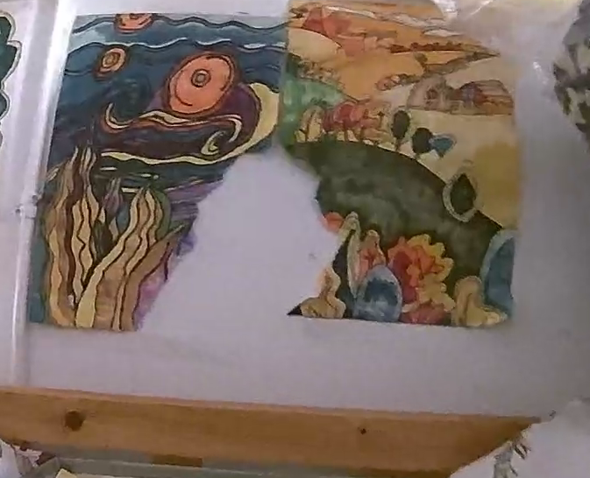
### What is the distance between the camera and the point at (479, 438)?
59.2 centimetres or so.

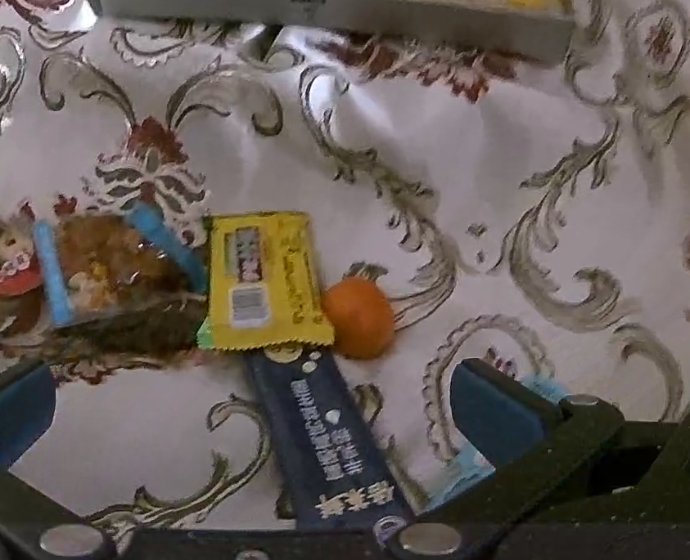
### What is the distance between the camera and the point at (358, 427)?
23.3 centimetres or so.

